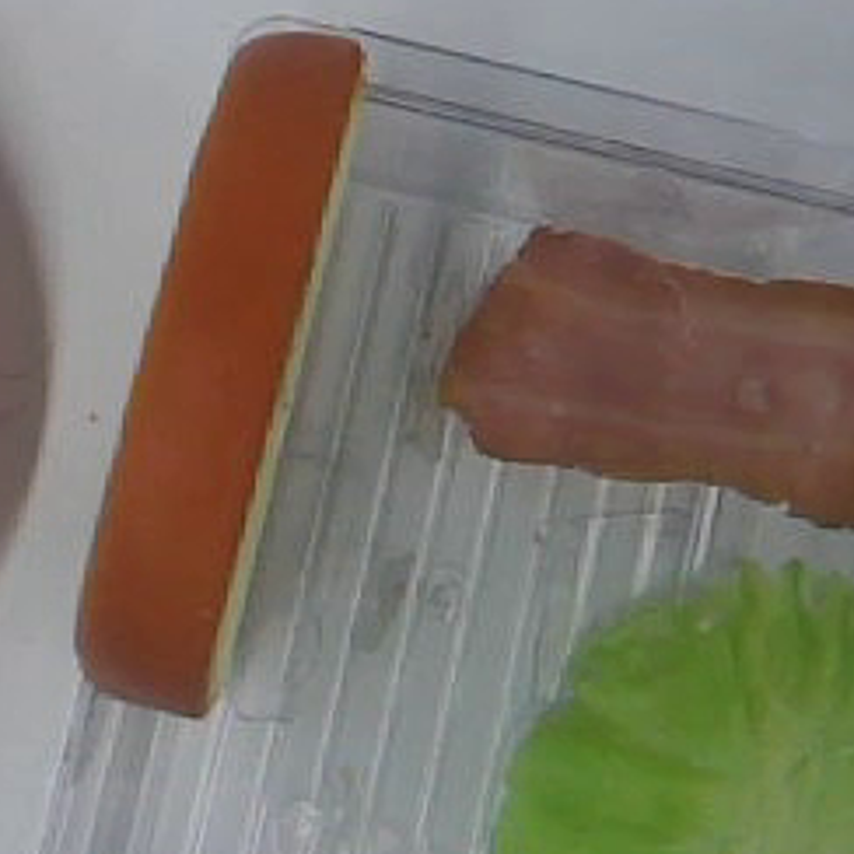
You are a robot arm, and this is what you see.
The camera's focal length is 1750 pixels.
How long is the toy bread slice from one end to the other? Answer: about 3.7 in
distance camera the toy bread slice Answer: about 8.7 in
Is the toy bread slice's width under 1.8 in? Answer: yes
